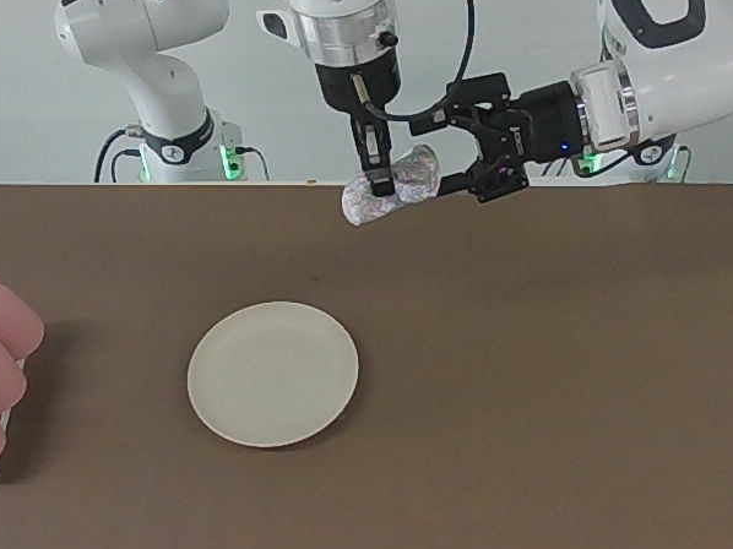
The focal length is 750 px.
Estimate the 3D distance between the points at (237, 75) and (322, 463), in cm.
118.3
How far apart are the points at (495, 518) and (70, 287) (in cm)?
70.1
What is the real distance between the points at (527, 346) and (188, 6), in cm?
70.3
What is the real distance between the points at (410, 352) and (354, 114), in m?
0.436
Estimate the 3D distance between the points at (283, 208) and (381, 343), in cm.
30.9
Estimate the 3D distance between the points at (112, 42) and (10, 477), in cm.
62.2
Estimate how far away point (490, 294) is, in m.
1.115
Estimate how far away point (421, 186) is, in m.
0.775
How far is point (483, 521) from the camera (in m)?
0.914
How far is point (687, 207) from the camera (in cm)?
121.9
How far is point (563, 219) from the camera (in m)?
1.210
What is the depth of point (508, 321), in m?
1.089
